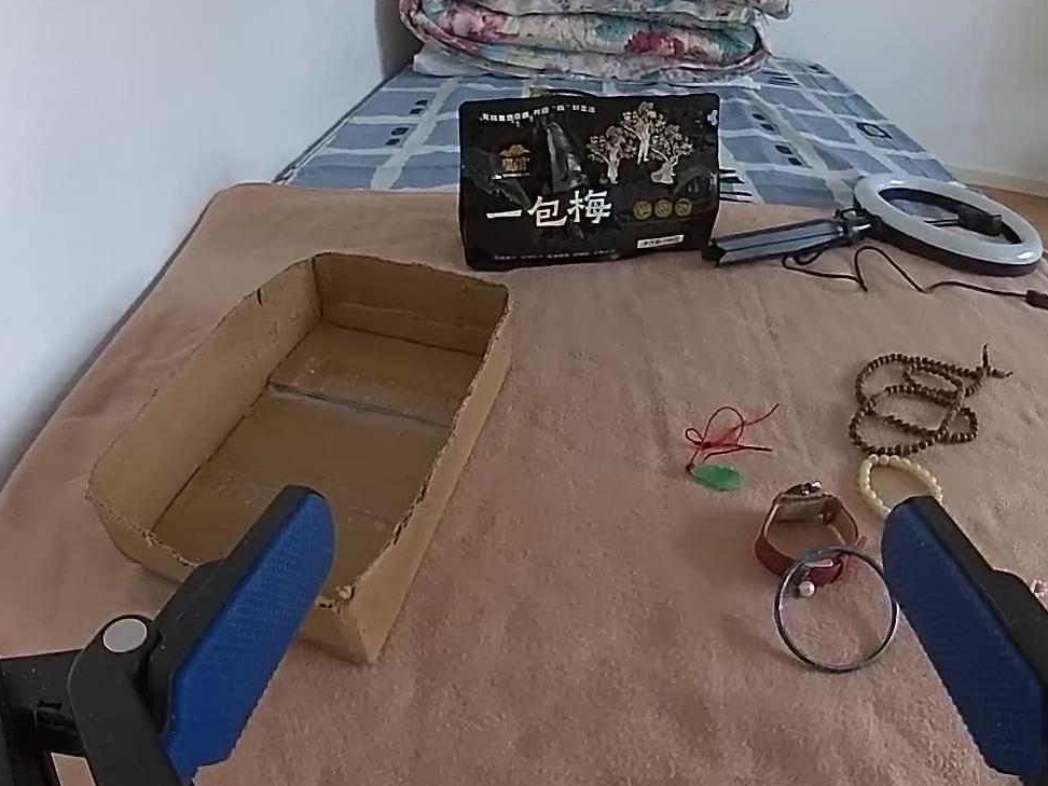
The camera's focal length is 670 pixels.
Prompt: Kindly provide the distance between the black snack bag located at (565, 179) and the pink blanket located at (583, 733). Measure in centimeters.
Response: 43.6cm

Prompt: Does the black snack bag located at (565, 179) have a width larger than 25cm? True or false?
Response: False

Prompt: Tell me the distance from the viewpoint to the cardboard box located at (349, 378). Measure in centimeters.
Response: 42.9cm

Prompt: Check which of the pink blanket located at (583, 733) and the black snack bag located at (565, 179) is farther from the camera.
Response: The black snack bag

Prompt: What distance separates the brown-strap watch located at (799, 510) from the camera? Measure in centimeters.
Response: 35.5cm

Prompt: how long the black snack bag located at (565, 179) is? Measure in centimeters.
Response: 23.4cm

